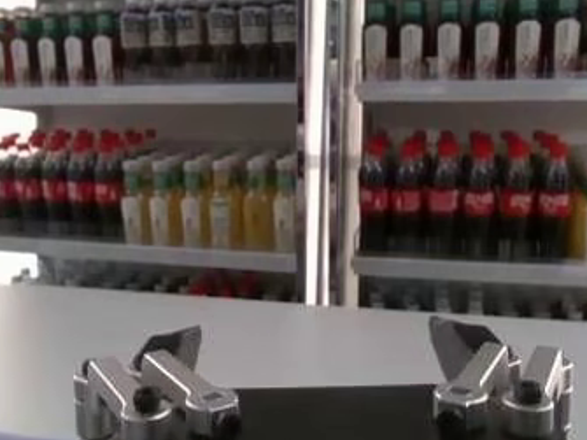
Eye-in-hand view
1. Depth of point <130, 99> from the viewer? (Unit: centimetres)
132.0 cm
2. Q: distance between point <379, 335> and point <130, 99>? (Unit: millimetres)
920 mm
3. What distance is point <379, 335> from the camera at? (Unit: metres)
0.634 m
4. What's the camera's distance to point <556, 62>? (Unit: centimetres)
110.3 cm
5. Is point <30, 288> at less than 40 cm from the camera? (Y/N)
N
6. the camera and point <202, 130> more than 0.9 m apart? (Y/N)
Y
